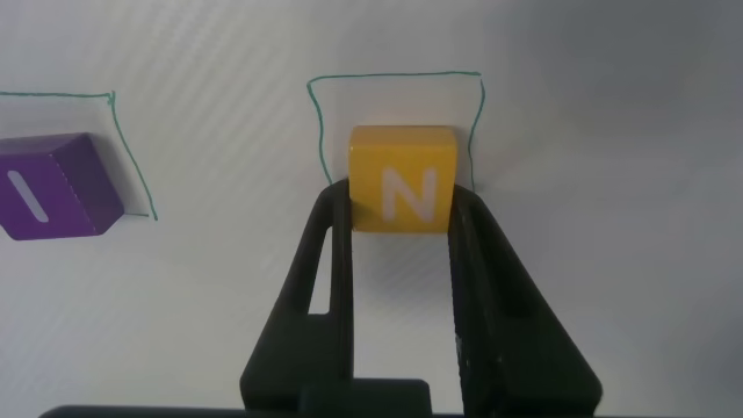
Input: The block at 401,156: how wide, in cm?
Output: about 3.1 cm
